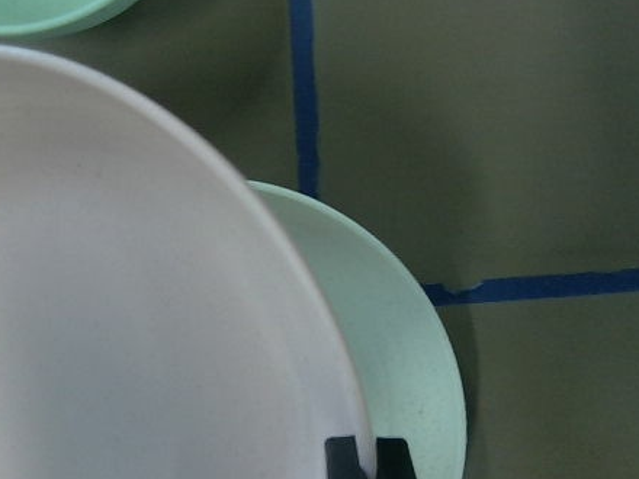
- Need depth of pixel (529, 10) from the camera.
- Around 0.277 m.
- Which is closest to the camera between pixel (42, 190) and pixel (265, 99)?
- Pixel (42, 190) is nearer.
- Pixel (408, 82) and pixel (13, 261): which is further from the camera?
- Pixel (408, 82) is farther.
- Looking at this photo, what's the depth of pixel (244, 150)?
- About 0.278 m from the camera.
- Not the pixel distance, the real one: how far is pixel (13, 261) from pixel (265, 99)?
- That's roughly 0.126 m.
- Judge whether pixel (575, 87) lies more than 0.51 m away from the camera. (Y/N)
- N.
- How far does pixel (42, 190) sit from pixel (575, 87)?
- approx 0.211 m
